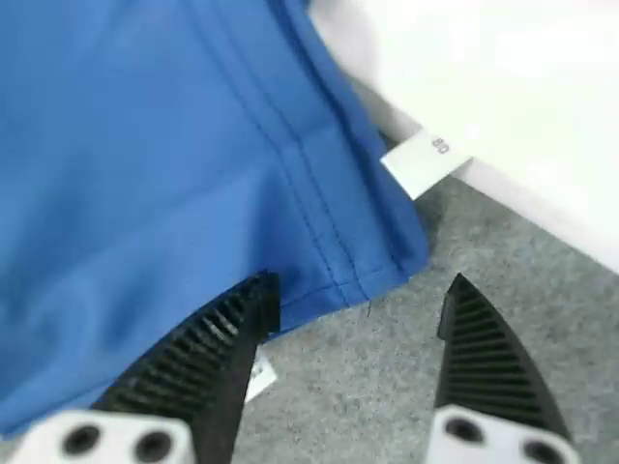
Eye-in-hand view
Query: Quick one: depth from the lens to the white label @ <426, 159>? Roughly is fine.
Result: approx. 12cm
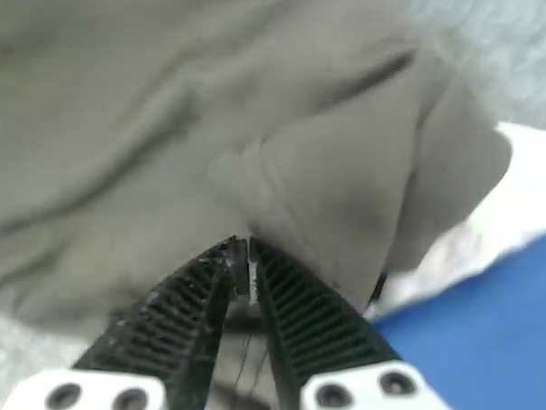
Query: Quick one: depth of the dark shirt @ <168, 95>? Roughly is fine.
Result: approx. 13cm
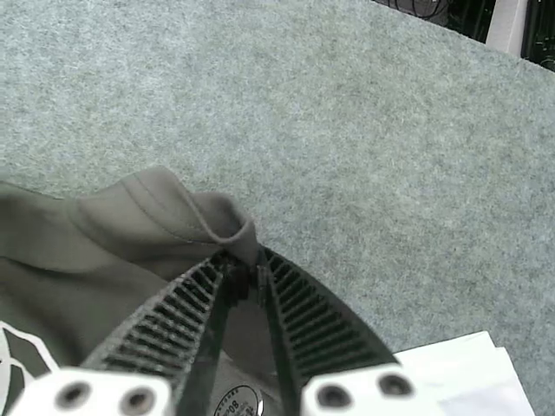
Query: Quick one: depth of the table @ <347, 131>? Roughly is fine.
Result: approx. 26cm
